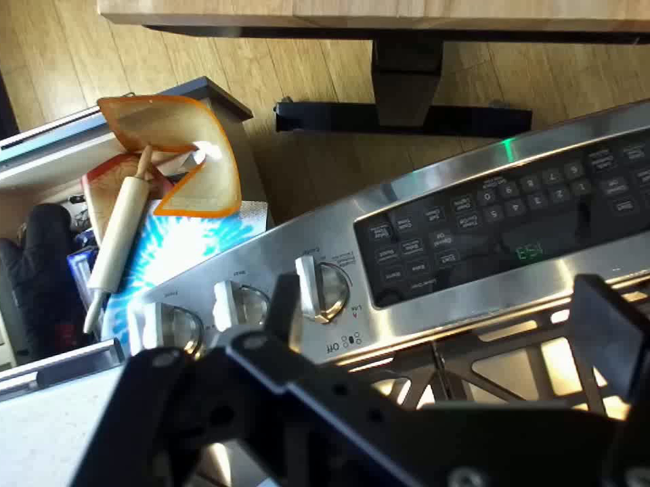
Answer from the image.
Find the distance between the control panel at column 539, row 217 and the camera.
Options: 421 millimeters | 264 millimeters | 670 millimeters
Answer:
421 millimeters
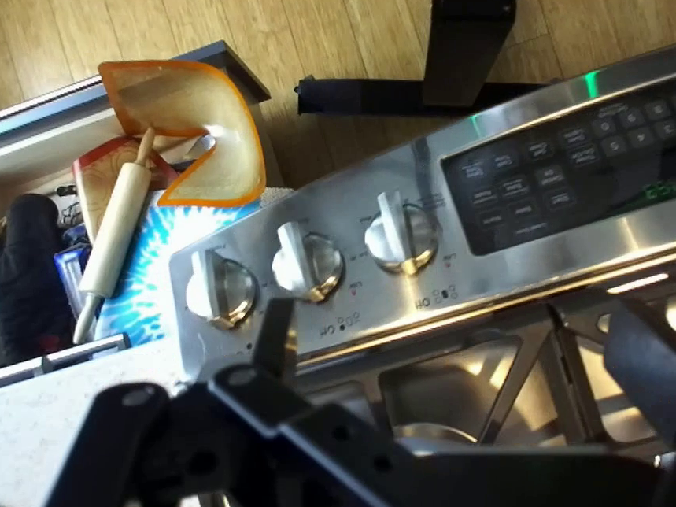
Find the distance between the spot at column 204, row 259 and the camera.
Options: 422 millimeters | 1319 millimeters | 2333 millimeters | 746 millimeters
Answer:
422 millimeters
